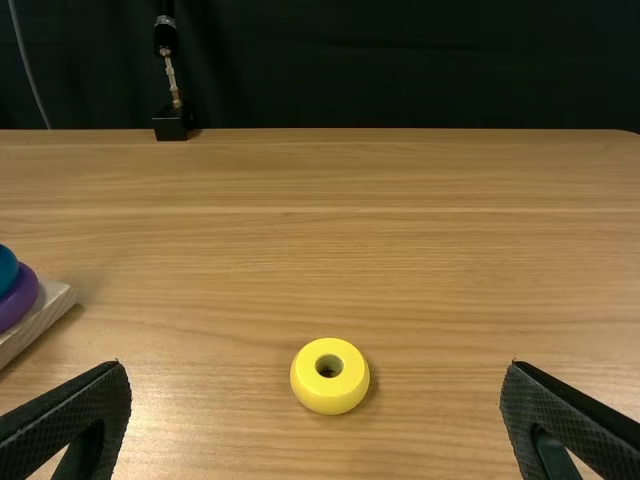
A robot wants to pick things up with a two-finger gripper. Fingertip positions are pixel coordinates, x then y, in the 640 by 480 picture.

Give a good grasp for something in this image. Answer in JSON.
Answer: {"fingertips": [[275, 382], [385, 385]]}

